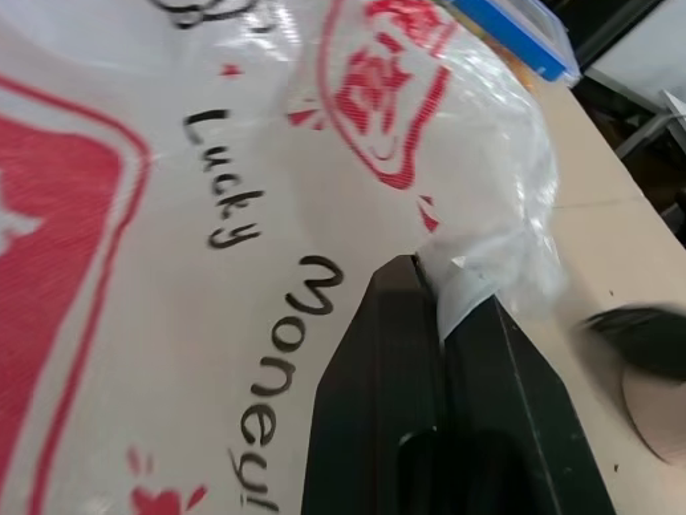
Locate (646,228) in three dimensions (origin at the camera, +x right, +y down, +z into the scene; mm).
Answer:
(359, -34, 596)

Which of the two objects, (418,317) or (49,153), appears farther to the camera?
(49,153)

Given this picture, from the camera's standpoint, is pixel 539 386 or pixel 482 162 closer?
pixel 539 386

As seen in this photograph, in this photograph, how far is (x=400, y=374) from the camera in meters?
0.064

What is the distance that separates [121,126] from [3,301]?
0.065 m

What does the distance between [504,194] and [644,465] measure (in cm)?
33.6

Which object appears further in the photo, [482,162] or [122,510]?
[122,510]

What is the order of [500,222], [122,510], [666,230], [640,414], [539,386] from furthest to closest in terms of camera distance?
1. [666,230]
2. [640,414]
3. [122,510]
4. [500,222]
5. [539,386]

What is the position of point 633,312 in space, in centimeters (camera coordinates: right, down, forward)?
(10.6, 2.0, 18.6)

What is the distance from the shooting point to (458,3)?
0.445 metres

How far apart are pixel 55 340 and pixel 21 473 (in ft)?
0.122

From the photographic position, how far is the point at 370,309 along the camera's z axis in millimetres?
74

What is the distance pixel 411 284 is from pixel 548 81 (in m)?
0.490

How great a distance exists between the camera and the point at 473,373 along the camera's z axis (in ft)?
0.212

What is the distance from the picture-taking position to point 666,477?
350mm

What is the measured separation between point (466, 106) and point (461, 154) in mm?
12

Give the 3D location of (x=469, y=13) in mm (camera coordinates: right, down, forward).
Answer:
(112, -218, 452)

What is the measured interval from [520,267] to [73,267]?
0.469ft

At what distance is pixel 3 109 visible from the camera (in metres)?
0.167

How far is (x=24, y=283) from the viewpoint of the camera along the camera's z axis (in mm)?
166

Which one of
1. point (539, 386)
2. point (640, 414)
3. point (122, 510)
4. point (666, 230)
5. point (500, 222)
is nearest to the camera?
point (539, 386)

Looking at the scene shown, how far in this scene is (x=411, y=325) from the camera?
70 millimetres

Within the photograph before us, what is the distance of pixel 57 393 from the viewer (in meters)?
0.159
